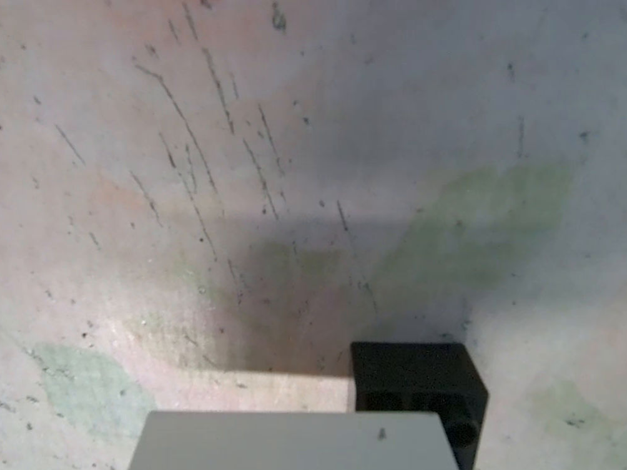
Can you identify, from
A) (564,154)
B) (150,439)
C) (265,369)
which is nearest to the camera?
(150,439)

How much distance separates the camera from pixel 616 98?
0.099 m

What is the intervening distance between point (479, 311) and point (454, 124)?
0.047 meters

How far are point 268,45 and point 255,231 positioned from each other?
41 millimetres

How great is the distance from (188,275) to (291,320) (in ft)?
0.101

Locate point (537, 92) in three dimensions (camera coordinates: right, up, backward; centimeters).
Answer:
(4.8, 2.9, -9.8)

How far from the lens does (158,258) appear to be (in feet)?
0.362

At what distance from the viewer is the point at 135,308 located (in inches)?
4.54

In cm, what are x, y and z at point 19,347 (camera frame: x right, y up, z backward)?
(-8.9, -3.2, -12.0)

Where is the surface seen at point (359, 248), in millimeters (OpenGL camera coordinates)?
(11, -4, -110)

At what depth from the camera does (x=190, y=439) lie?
81 mm

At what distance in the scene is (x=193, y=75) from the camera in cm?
9.5

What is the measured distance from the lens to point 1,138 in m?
0.099

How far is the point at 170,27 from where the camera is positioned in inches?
3.61

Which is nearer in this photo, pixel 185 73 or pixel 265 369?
pixel 185 73

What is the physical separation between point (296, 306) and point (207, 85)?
0.057m

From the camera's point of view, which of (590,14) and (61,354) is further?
(61,354)

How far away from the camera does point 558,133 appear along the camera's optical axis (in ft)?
0.331

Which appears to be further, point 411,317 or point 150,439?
point 411,317

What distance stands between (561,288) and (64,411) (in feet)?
0.495

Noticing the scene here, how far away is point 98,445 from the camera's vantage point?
0.133m

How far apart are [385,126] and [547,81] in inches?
1.37

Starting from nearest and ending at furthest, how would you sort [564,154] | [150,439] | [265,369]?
[150,439] → [564,154] → [265,369]
